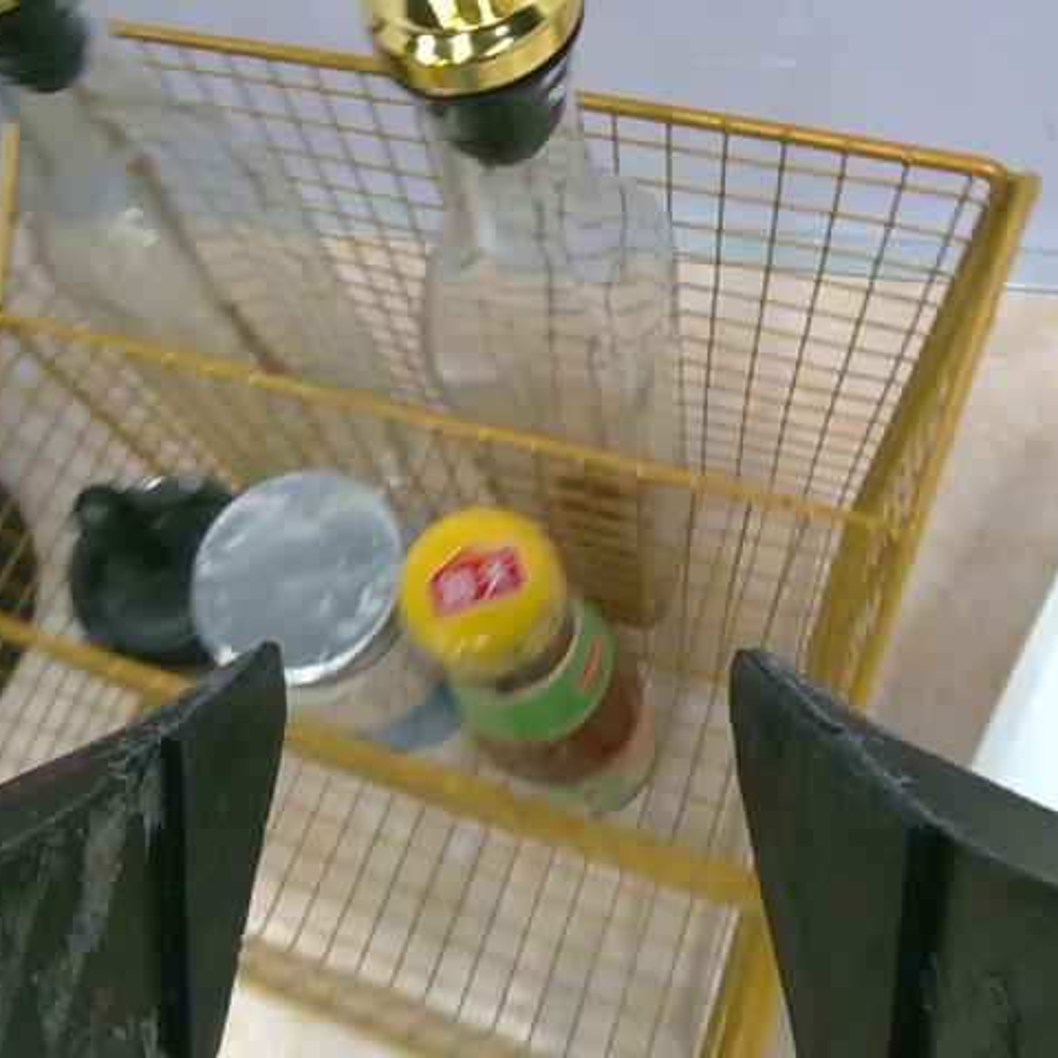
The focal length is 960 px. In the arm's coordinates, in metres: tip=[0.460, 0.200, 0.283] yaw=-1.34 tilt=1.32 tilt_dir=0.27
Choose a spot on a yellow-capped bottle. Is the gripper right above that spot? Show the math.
Yellow-capped bottle: at (521, 640)
Where the gripper would land: (617, 861)
Gap right in the image ≈ -0.003 m
Gap up in the image ≈ 0.017 m
Image right, in the arm's axes = (cos(yaw), sin(yaw)) = (cos(-1.34), sin(-1.34)) = (0.229, -0.973)
Image up, in the arm's axes = (-sin(yaw), cos(yaw)) = (0.973, 0.229)
Move = gap right * image right + gap up * image up = -0.003 * (0.229, -0.973) + 0.017 * (0.973, 0.229) = (0.016, 0.007) m
Target = tip + move = (0.460, 0.200) + (0.016, 0.007) = (0.476, 0.207) m
Length of the move = sqrt(0.016^2 + 0.007^2) = 0.017 m
Lined up (within 0.02 m)? 0.017 < 0.02, so yes
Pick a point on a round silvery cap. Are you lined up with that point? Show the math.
Round silvery cap: at (300, 549)
Where the gripper would land: (617, 861)
Gap right in the image ≈ -0.065 m
Gap up in the image ≈ 0.055 m
Image right, in the arm's axes = (cos(yaw), sin(yaw)) = (cos(-1.34), sin(-1.34)) = (0.229, -0.973)
Image up, in the arm's axes = (-sin(yaw), cos(yaw)) = (0.973, 0.229)
Move = gap right * image right + gap up * image up = -0.065 * (0.229, -0.973) + 0.055 * (0.973, 0.229) = (0.039, 0.076) m
Target = tip + move = (0.460, 0.200) + (0.039, 0.076) = (0.499, 0.276) m
Length of the move = sqrt(0.039^2 + 0.076^2) = 0.085 m
Lined up (within 0.02 m)? 0.085 >= 0.02, so no
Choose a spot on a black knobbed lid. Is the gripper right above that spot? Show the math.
Black knobbed lid: at (144, 523)
Where the gripper would land: (617, 861)
Gap right in the image ≈ -0.117 m
Gap up in the image ≈ 0.073 m
Image right, in the arm's axes = (cos(yaw), sin(yaw)) = (cos(-1.34), sin(-1.34)) = (0.229, -0.973)
Image up, in the arm's axes = (-sin(yaw), cos(yaw)) = (0.973, 0.229)
Move = gap right * image right + gap up * image up = -0.117 * (0.229, -0.973) + 0.073 * (0.973, 0.229) = (0.044, 0.131) m
Target = tip + move = (0.460, 0.200) + (0.044, 0.131) = (0.504, 0.331) m
Length of the move = sqrt(0.044^2 + 0.131^2) = 0.138 m
Lined up (within 0.02 m)? 0.138 >= 0.02, so no
